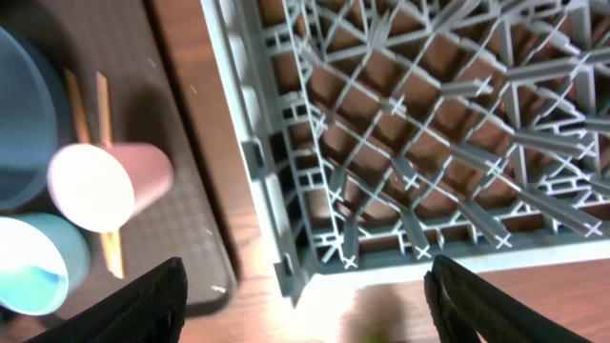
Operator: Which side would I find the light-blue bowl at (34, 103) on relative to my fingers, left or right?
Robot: left
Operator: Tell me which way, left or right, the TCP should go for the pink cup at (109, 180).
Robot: left
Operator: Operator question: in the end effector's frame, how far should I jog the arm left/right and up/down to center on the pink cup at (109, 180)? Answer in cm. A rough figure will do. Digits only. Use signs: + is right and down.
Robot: (-16, 4)
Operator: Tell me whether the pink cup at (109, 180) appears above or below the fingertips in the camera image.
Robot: above
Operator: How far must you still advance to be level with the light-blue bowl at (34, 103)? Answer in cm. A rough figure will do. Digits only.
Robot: 27
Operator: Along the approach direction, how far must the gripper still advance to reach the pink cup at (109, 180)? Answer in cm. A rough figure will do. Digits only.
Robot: 16
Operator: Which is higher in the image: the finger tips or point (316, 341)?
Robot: the finger tips
